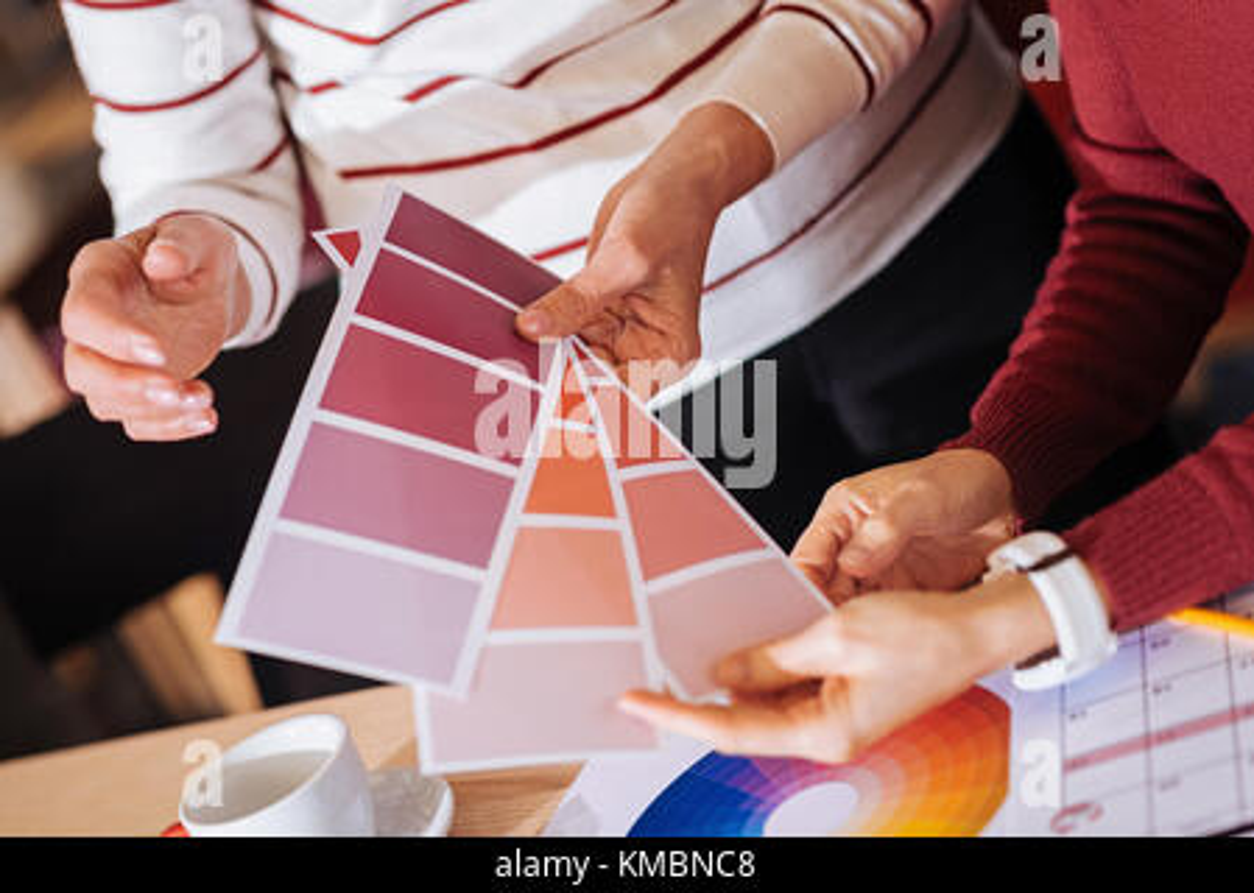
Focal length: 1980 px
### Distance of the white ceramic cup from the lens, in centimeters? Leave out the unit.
85.5

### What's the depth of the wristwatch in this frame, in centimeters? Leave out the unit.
81.8

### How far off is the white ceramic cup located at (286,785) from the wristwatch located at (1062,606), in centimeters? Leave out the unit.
33.9

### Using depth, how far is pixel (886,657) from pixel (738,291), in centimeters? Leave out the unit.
35.4

